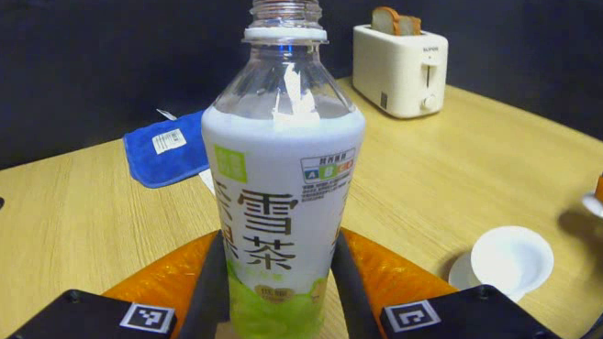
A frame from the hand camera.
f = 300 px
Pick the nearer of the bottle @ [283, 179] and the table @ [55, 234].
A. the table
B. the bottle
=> B
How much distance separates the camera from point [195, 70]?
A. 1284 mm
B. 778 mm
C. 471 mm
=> C
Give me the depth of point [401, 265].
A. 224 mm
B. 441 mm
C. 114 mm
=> C
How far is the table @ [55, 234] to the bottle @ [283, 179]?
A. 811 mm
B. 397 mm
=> B
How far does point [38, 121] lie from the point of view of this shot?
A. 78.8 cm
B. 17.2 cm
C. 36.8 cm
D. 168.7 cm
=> C
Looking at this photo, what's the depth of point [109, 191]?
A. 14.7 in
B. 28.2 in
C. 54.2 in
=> A
